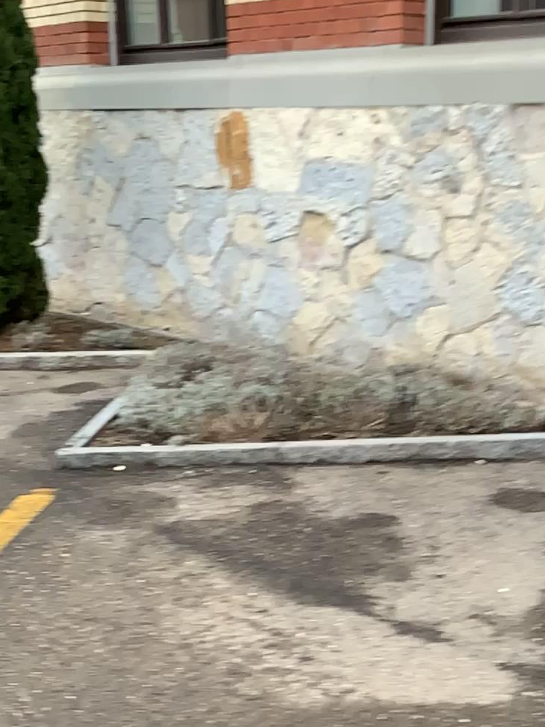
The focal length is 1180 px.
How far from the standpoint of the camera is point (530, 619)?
132 inches

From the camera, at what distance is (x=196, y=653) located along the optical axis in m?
3.30

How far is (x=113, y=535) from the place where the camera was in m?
4.32

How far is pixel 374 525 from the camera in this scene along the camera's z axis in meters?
4.27

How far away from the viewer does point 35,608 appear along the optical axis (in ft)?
12.1

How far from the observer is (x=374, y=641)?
3.29m
